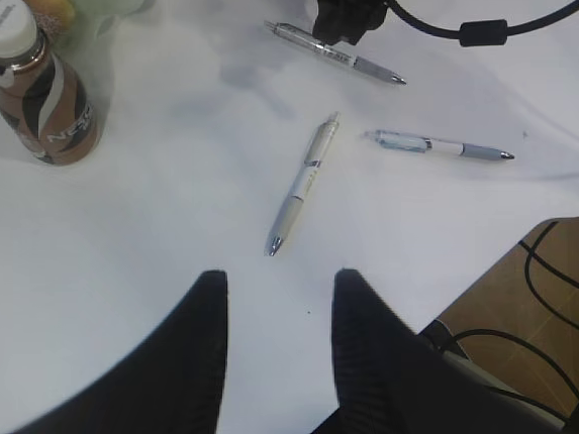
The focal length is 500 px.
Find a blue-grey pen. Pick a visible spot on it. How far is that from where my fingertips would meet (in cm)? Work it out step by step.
Where the fingertips would meet: at (282, 306), depth ≈ 12.0 cm
Blue-grey pen: at (293, 34), depth ≈ 47.9 cm
Ahead = object depth - fingertip depth = 47.9 - 12.0 = 35.9 cm
Right of the fingertips ≈ 1.8 cm
Down from the fingertips ≈ -16.7 cm
Distance = √(ahead² + right² + down²) = √(35.9² + 1.8² + (-16.7)²) = 39.6 cm
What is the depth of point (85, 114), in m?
0.361
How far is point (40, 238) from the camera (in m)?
0.388
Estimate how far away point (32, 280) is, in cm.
37.9
